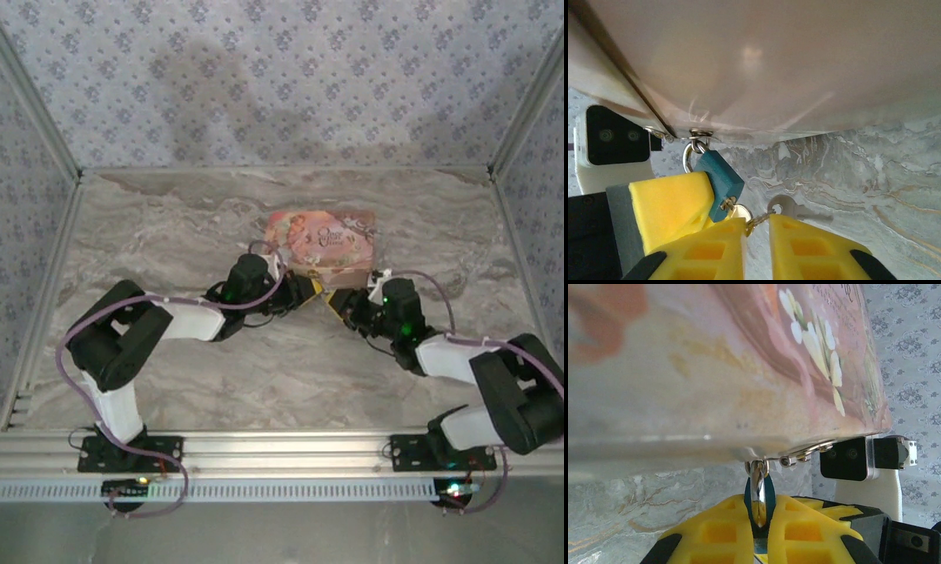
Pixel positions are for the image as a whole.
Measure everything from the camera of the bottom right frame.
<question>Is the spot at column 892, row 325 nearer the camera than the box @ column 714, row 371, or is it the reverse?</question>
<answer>the box @ column 714, row 371</answer>
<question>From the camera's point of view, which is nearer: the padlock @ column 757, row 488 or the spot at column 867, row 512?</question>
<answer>The padlock @ column 757, row 488, by the look of it.</answer>
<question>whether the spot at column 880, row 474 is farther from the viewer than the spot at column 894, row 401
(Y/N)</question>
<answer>N</answer>
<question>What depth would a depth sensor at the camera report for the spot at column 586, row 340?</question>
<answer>Roughly 3.5cm from the viewpoint.</answer>
